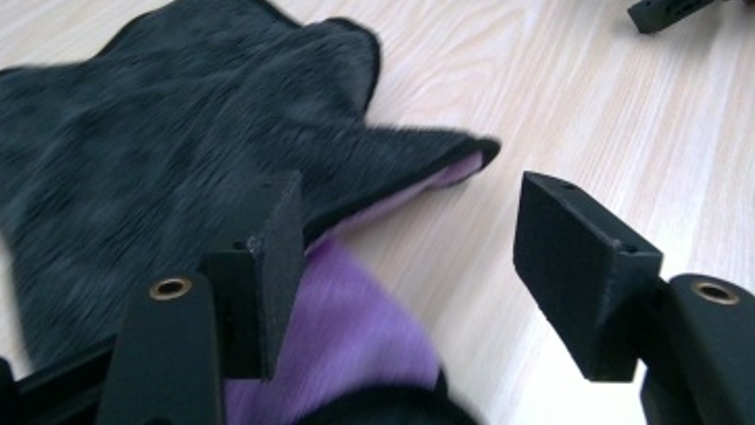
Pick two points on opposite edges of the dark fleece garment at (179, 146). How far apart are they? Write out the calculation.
True size ≈ 20.2 cm
Opposite edges: (0, 229), (379, 54)
Size in the image = √((379 − 0)² + (229 − 54)²) = 417 px
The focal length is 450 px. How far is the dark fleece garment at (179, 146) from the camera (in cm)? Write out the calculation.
Distance from the camera = focal length × true size / size in the image = 450 × 20.2 / 417 = 21.8 cm
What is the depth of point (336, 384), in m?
0.146
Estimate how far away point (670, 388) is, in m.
0.063
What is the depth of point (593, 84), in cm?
26.4
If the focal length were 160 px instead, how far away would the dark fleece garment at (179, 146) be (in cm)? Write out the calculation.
Distance from the camera = focal length × true size / size in the image = 160 × 20.2 / 417 = 7.8 cm
